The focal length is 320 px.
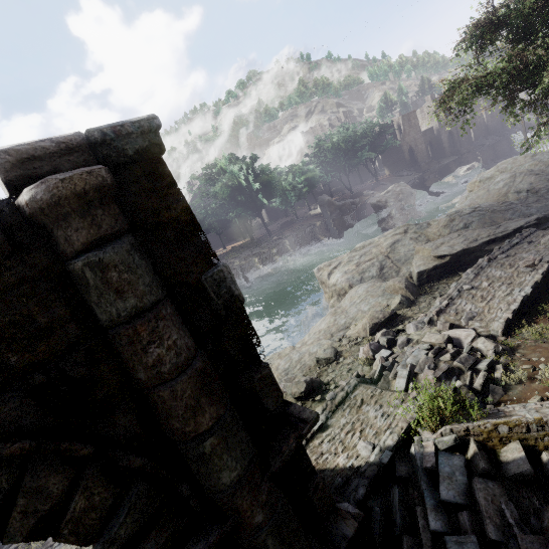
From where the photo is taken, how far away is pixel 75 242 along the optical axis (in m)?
2.46

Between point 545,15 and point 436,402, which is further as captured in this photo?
point 545,15

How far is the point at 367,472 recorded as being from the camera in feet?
17.8

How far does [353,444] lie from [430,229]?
13781 millimetres

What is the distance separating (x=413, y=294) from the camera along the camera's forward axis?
12368 mm

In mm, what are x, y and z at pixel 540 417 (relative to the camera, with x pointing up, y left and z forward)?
(-2117, -3924, 4841)

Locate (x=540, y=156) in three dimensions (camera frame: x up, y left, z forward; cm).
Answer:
(806, -1809, 2210)

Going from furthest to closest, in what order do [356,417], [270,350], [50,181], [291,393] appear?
[270,350] → [291,393] → [356,417] → [50,181]

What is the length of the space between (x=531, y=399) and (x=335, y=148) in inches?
2094

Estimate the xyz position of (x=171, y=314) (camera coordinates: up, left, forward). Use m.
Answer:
(-0.36, 0.94, 2.90)

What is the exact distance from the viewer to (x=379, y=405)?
268 inches

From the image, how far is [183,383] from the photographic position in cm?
286

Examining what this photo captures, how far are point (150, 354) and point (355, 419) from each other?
539cm

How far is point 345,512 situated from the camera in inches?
176

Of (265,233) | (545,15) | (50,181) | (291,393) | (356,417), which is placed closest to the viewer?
(50,181)

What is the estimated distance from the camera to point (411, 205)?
37443 millimetres

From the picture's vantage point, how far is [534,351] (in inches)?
273

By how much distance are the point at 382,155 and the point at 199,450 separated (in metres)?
73.1

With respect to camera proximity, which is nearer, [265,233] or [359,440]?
[359,440]

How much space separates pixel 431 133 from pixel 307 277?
55878 mm

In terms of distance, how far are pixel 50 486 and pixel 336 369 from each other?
8198 mm

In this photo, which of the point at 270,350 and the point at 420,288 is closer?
the point at 420,288

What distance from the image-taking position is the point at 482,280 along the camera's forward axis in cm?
1008
